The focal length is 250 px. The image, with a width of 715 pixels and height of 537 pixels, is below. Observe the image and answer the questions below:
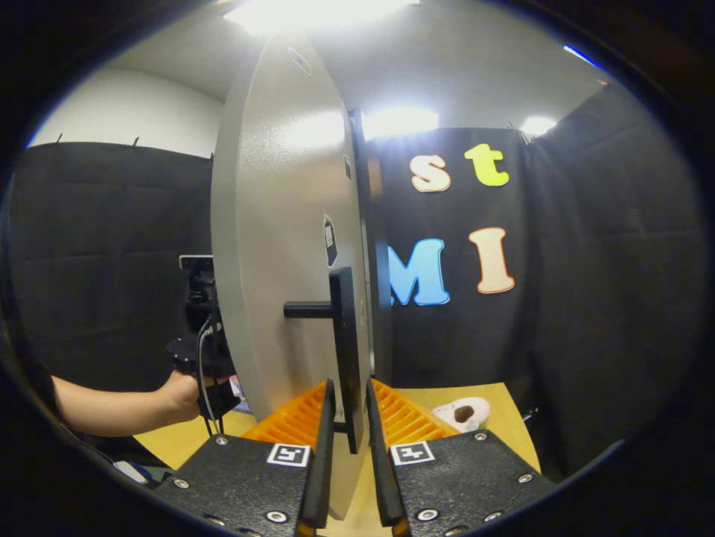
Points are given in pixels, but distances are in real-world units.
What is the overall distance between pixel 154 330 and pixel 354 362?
0.971 metres

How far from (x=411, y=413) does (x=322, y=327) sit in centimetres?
10.4

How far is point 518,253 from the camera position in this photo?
826 millimetres

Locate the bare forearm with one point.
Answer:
[115,406]

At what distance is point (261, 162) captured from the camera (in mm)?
107

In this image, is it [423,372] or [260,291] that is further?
[423,372]

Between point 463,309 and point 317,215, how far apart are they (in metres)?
0.859

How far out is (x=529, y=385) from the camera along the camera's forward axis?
74.4 cm

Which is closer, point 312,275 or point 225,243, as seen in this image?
point 225,243

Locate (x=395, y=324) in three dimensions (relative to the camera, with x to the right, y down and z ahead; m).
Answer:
(0.158, 0.255, 0.938)

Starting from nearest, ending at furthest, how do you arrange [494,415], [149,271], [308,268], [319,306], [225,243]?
1. [225,243]
2. [319,306]
3. [308,268]
4. [494,415]
5. [149,271]

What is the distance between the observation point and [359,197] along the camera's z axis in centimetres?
39.7

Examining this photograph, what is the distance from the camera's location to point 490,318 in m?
0.843

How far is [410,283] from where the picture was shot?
93.9cm

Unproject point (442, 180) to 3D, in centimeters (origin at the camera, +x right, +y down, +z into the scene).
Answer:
(38.4, -44.4, 95.4)

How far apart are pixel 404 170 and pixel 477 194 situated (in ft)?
1.167

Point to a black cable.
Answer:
[200,375]

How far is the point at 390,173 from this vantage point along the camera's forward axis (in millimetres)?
1013

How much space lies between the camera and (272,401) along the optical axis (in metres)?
0.097
